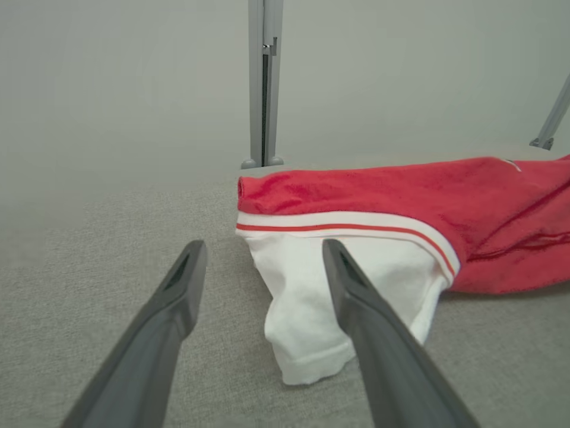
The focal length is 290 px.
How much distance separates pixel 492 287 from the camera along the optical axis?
206mm

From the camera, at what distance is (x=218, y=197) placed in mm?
326

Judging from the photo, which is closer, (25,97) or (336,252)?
(336,252)

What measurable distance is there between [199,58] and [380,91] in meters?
0.46

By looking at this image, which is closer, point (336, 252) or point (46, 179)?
point (336, 252)

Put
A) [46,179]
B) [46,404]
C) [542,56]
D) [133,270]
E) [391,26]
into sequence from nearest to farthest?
[46,404] < [133,270] < [46,179] < [391,26] < [542,56]

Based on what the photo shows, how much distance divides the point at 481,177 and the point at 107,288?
0.905ft

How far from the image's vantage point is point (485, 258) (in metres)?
0.20

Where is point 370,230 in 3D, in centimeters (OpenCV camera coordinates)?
(5.1, 1.1, 17.8)

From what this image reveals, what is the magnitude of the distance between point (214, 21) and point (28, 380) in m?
0.64

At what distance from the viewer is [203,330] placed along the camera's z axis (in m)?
0.18

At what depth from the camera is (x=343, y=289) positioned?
0.275 feet

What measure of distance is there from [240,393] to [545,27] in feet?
3.93

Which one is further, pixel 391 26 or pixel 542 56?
pixel 542 56

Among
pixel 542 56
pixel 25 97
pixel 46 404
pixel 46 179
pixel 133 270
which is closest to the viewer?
pixel 46 404

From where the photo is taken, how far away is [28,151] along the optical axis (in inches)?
22.19

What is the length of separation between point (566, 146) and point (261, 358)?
56.80 inches

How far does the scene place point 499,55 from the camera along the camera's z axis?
829 millimetres

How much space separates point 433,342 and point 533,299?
10.2 centimetres

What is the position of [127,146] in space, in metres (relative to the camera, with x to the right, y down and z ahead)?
(-0.347, -0.149, 0.630)

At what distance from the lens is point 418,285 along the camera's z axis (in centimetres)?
16.6

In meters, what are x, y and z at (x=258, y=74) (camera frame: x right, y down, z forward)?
(-0.059, -0.308, 0.653)

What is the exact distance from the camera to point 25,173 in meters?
0.58
